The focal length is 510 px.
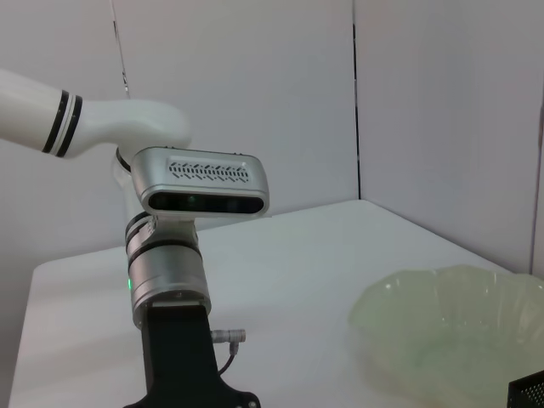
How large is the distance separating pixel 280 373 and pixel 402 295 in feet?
0.513

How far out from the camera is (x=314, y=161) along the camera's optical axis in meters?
0.969

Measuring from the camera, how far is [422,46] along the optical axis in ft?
2.525

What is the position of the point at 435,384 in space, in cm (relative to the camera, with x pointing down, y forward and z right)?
(14.1, 40.9, 12.4)

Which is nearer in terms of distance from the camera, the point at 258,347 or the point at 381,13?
the point at 258,347

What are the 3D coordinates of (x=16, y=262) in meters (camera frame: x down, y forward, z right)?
(0.092, 0.842, -0.422)

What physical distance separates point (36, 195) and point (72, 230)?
7.9 centimetres

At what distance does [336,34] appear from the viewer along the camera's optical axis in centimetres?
91.1

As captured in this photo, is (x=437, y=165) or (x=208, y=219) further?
(x=208, y=219)

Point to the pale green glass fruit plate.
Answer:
(450,314)

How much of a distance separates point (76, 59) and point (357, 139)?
1.660ft

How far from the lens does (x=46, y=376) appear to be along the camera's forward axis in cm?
53.6

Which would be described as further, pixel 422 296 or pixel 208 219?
pixel 208 219

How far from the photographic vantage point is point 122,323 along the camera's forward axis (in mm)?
629

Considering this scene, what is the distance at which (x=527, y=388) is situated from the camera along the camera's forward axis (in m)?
0.313

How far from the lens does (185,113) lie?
0.867 metres

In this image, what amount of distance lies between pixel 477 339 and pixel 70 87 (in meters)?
0.668

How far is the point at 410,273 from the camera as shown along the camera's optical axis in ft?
1.866
